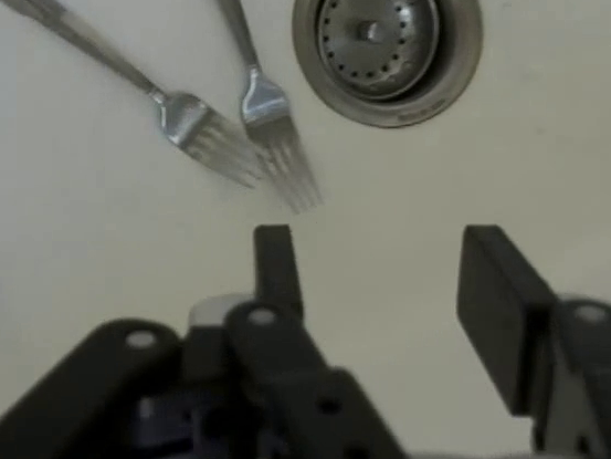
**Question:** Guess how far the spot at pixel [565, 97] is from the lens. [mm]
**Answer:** 490 mm

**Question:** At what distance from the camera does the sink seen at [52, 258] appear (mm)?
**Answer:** 420 mm

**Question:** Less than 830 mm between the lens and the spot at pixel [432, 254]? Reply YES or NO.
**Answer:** YES

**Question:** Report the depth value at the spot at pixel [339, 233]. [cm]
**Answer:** 46.2 cm

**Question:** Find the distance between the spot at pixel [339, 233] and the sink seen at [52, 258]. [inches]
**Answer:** 6.2 in

